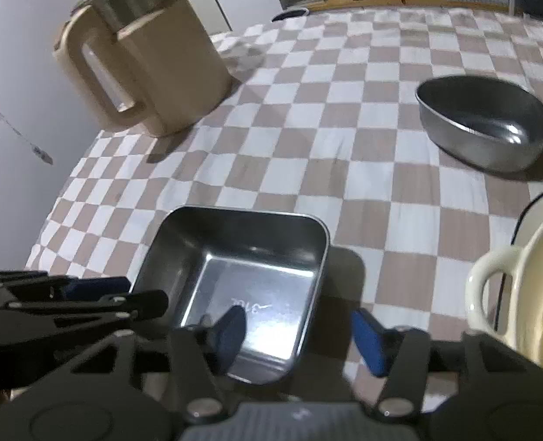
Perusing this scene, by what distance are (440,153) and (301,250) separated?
0.14 metres

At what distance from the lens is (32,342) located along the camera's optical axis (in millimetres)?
100

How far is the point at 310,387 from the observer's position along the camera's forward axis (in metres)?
0.18

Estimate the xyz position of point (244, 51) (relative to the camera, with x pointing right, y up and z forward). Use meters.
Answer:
(-0.047, 0.265, 0.459)

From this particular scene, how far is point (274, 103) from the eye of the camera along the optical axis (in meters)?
0.35

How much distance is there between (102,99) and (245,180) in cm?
20.1

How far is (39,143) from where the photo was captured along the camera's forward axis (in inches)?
32.24

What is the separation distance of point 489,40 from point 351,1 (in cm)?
168.9

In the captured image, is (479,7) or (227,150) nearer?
(227,150)

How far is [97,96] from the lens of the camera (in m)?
0.31

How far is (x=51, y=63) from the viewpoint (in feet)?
2.56

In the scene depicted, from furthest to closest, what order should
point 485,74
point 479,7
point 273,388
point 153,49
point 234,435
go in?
point 479,7 → point 153,49 → point 485,74 → point 273,388 → point 234,435

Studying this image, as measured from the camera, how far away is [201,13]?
1.95 meters

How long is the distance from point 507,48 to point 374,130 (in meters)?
0.24

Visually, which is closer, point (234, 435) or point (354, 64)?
point (234, 435)

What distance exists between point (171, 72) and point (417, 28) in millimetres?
322

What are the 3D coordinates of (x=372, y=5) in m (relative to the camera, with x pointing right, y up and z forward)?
(0.551, 1.270, 1.520)

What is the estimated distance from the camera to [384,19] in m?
0.39

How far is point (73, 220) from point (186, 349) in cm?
39.6

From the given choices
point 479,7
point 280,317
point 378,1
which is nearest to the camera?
point 280,317

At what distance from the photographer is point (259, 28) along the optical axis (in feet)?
1.62

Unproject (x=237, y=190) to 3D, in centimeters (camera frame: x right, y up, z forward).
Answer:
(-3.1, 2.8, 29.5)
